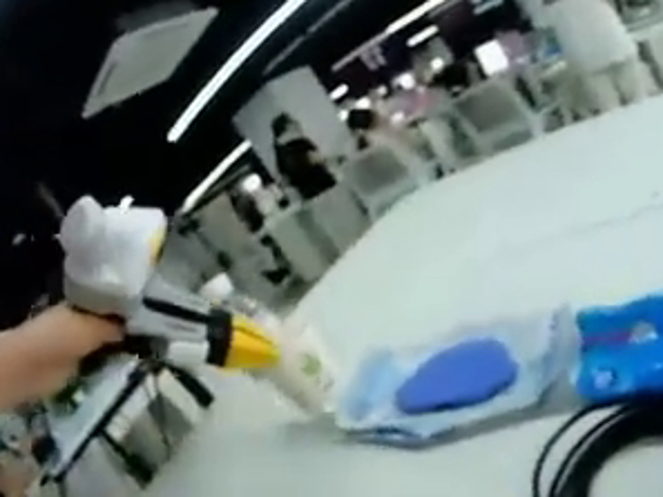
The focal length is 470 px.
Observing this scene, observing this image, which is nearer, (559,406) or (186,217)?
(559,406)

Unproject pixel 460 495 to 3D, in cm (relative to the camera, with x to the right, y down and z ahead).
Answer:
(7.8, 15.1, 25.2)

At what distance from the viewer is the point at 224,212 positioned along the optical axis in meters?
5.43

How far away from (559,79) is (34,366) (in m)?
3.11

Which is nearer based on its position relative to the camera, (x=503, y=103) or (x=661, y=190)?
(x=661, y=190)

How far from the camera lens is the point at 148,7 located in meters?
2.78

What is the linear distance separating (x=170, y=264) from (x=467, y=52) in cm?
395.2

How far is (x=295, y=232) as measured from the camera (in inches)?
176.23

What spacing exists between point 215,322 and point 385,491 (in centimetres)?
19.0

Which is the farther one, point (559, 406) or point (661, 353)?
point (559, 406)

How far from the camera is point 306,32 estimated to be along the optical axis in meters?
5.47

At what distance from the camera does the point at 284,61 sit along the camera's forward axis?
5.64 meters

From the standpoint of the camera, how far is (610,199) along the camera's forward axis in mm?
495

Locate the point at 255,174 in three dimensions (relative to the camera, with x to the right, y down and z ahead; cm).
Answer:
(-90.0, -88.9, 551.2)

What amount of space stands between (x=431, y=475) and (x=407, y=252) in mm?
542

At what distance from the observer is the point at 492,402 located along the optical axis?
0.986 feet

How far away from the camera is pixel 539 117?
101.00 inches

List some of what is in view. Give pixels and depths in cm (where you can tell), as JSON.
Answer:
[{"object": "bag", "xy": [556, 359], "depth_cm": 27.8}, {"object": "cup", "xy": [302, 368], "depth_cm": 41.0}, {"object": "coiled cable", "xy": [639, 475]}]
